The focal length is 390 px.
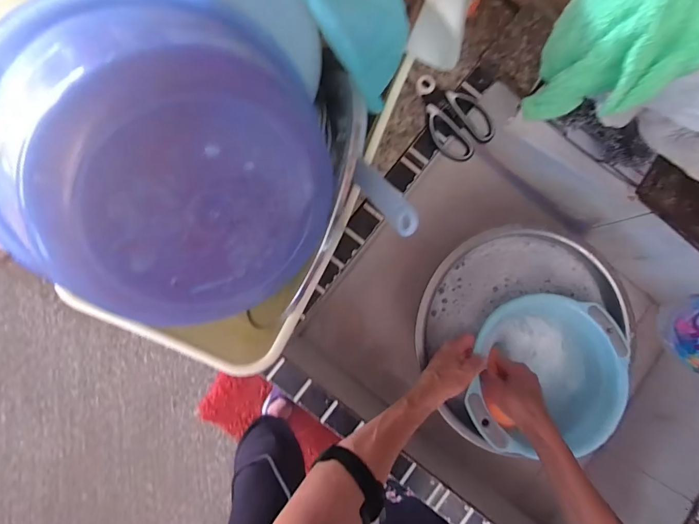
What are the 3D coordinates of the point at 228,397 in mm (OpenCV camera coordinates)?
(-346, 391, 1153)

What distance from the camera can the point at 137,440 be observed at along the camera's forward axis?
1154mm

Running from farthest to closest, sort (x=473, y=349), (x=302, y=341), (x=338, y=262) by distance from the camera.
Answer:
(x=302, y=341) > (x=473, y=349) > (x=338, y=262)

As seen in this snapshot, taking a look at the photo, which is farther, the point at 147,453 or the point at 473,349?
the point at 147,453

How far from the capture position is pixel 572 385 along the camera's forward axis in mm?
625

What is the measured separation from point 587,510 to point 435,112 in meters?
0.497

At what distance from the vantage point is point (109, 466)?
1140mm

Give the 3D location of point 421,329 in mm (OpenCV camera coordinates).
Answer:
(108, 101, 572)

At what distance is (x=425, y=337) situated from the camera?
1.875 feet

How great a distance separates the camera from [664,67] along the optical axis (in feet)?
0.931

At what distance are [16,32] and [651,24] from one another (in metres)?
0.398

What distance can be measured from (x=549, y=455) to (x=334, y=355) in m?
0.357

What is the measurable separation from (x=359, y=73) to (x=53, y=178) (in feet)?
0.695

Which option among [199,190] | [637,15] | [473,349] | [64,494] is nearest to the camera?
[199,190]

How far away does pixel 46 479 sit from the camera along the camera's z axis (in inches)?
44.37

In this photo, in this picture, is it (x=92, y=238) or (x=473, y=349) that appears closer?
(x=92, y=238)

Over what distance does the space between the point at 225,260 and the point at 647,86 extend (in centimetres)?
35.0

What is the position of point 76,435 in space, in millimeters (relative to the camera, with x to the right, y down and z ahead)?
(-758, 487, 1142)

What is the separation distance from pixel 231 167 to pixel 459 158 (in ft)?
1.188

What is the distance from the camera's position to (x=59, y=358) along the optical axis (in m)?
1.158

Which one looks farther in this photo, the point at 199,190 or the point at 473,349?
the point at 473,349

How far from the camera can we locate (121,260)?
229mm

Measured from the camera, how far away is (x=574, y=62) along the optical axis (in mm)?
322
